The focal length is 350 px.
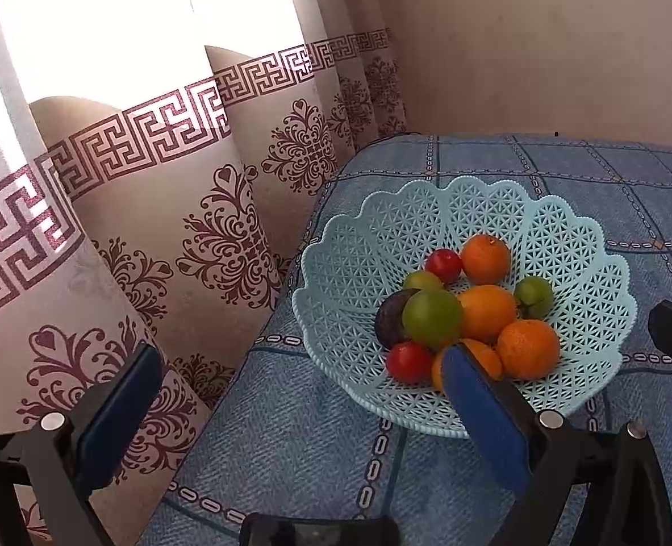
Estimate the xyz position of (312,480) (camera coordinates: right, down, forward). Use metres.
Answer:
(-0.010, 0.114, 0.167)

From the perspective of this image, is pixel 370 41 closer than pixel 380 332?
No

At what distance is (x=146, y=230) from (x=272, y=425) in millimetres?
193

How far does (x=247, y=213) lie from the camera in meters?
0.285

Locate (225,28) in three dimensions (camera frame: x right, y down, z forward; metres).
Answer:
(-0.128, -0.298, 0.335)

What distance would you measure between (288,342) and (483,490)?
16.6 cm

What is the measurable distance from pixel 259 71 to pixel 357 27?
1.554 ft

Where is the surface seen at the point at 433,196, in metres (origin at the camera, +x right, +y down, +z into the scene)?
(0.084, -0.063, 0.285)

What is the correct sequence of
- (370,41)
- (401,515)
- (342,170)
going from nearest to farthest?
(401,515) → (342,170) → (370,41)

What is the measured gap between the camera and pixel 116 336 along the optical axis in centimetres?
16.0

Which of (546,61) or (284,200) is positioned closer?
(284,200)

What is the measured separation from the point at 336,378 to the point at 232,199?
17.4 cm

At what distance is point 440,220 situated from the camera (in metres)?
0.288

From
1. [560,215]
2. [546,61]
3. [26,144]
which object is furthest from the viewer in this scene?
[546,61]

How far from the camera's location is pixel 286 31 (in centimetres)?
37.0

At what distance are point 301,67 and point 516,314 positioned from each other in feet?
1.259

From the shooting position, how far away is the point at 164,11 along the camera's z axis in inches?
7.18

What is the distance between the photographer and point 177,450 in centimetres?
20.5

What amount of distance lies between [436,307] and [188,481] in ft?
0.579

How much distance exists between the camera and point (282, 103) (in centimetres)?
40.8

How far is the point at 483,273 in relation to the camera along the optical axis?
9.49 inches

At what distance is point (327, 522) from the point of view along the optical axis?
0.468 feet

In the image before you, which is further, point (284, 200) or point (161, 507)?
point (284, 200)
